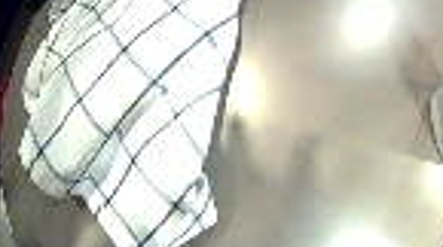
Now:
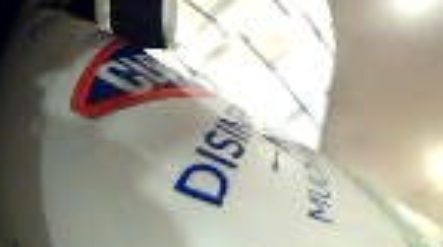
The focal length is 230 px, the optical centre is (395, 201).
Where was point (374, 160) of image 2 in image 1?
[319, 41]
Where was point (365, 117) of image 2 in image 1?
[299, 0]
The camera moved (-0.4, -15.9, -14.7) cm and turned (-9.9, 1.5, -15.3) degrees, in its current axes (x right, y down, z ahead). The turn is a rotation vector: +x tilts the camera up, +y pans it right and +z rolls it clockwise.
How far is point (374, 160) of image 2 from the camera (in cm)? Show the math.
Match in image 1: (319, 41)
Lens distortion: too large to triangulate
Depth: about 31.7 cm
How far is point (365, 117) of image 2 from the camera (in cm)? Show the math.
Match in image 1: (299, 0)
Lens distortion: too large to triangulate
Depth: about 28.8 cm
